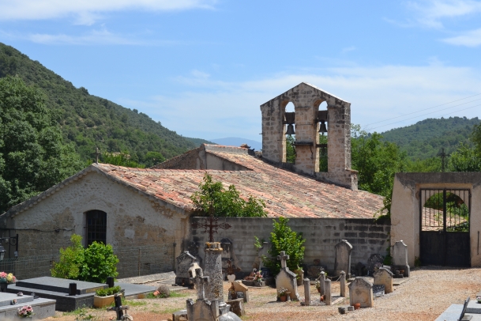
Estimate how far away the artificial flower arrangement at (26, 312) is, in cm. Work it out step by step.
Endpoints: (17, 311), (33, 311)
Real span ~ 30.1 cm
Span in the image = 33 - 17 = 16 px
Focal length ~ 660 px
Distance from the camera = focal length * real span / span in the image = 660 * 30.1 / 16 = 1241.6 cm
